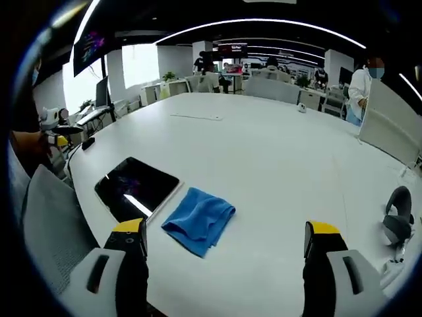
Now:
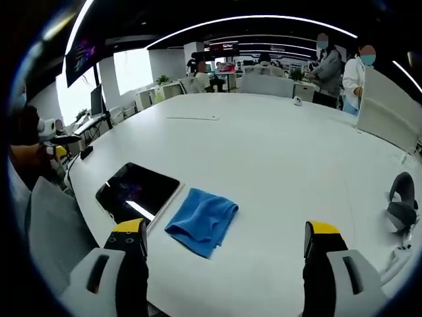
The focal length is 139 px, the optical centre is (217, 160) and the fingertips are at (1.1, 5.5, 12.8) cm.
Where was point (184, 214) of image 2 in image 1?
[182, 212]
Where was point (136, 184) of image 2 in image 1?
[134, 178]
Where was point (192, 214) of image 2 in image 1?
[190, 213]
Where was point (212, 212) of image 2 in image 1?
[210, 212]
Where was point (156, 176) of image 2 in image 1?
[156, 172]
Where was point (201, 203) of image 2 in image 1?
[199, 203]
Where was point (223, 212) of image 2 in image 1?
[220, 213]
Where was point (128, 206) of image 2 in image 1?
[126, 200]
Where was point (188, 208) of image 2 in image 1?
[186, 207]
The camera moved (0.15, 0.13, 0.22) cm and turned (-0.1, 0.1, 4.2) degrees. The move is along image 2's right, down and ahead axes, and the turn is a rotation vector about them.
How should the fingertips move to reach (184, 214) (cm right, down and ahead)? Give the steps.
Same point in image 1: (182, 212)
Lens distortion: small
Corrected for the turn = (182, 212) rotated by (0.1, -0.1, -4.2) degrees = (186, 214)
Disparity in x = 186 − 184 = 2 px, too small to triangulate
Estimated depth ≈ 21.6 cm
Right of the camera ≈ -5.4 cm
Down from the camera ≈ 9.0 cm
Offset = (right, down, depth) − fingertips = (-5.4, 9.0, 21.6) − (1.1, 5.5, 12.8) = (-6.5, 3.5, 8.8) cm
Between the fingers? no
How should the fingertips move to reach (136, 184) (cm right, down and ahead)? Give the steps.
Same point in image 1: (134, 178)
Lens distortion: too large to triangulate
Estimated depth ≈ 28.0 cm
Right of the camera ≈ -18.9 cm
Down from the camera ≈ 5.6 cm
Offset = (right, down, depth) − fingertips = (-18.9, 5.6, 28.0) − (1.1, 5.5, 12.8) = (-20.0, 0.1, 15.2) cm
Between the fingers? no
